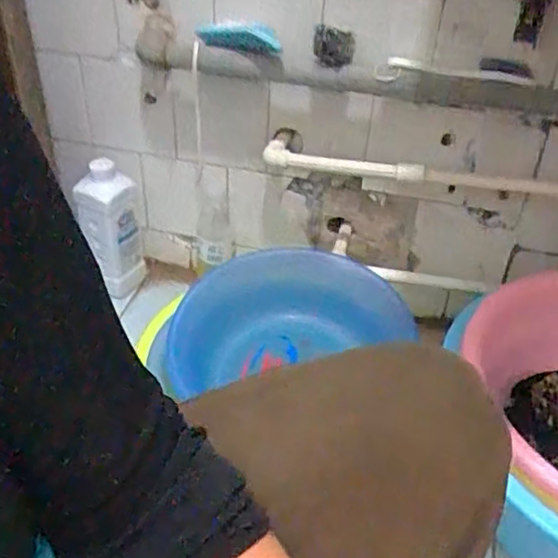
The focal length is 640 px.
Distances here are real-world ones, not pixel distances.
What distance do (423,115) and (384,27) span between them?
15.4 cm

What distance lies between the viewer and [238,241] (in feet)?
3.508

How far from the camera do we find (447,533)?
0.367 metres

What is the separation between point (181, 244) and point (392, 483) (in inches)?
31.23

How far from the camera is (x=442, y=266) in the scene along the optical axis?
1047mm

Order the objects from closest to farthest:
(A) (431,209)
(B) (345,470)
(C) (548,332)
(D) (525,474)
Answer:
(B) (345,470) < (D) (525,474) < (C) (548,332) < (A) (431,209)

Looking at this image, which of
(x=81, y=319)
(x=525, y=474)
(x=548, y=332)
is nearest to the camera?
(x=81, y=319)

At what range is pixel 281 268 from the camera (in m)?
0.918

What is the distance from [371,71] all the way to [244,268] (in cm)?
32.5

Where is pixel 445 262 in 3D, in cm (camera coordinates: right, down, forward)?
(27.0, -2.6, 104.1)

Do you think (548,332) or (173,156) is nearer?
(548,332)

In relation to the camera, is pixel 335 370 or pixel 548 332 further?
pixel 548 332

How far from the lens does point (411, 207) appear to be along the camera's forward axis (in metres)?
0.990

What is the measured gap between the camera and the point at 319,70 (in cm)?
83.2

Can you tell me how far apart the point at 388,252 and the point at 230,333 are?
0.313m

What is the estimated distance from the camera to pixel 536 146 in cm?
85.7

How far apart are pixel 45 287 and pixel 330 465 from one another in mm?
200

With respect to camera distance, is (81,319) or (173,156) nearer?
(81,319)

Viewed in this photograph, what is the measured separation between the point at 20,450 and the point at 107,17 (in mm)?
777

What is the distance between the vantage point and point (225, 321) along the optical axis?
0.923m

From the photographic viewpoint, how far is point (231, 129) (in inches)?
37.04

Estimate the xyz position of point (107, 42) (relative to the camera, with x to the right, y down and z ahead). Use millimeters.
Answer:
(-255, -352, 938)

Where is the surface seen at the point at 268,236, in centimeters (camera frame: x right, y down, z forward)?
(-1.8, -7.1, 105.7)
